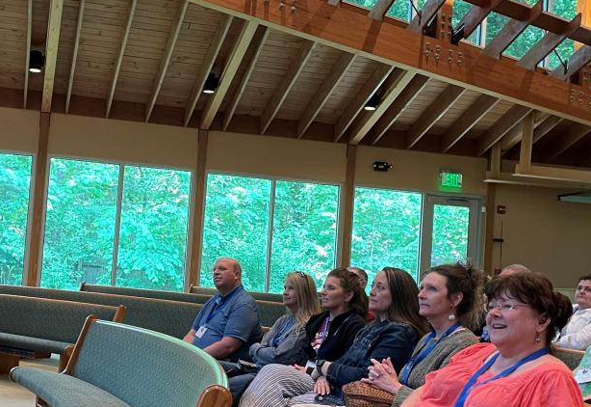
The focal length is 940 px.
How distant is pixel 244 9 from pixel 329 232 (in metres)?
5.67

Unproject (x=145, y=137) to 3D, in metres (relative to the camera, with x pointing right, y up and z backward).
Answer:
(-1.97, 0.87, -12.20)

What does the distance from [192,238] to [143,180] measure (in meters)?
1.00

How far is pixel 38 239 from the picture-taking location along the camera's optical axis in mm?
11548

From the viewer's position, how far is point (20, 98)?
11557 millimetres

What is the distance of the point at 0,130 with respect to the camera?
11489 millimetres

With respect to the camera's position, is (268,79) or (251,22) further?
(268,79)

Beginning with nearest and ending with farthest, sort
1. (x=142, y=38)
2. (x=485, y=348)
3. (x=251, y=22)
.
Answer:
(x=485, y=348) < (x=251, y=22) < (x=142, y=38)

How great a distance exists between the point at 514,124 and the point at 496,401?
11.1 m

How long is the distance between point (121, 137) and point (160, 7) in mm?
2693

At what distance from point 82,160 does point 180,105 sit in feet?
4.92

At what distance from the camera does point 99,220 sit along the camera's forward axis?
39.3 feet

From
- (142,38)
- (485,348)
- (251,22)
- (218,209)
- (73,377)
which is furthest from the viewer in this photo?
(218,209)

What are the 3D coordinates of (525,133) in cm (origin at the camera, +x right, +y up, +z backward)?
(291, 90, -1237)

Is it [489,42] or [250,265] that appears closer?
[489,42]

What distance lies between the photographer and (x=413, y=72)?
9.79 meters

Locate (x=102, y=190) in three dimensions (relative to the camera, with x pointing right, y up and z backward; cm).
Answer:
(-252, 17, -1204)

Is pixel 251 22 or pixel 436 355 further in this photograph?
pixel 251 22

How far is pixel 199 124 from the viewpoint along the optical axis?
1246 cm

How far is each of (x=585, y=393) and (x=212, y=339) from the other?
2090mm

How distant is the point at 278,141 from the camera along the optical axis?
1295 centimetres

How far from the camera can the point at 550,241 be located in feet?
47.7

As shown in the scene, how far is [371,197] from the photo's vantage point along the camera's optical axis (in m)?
13.6
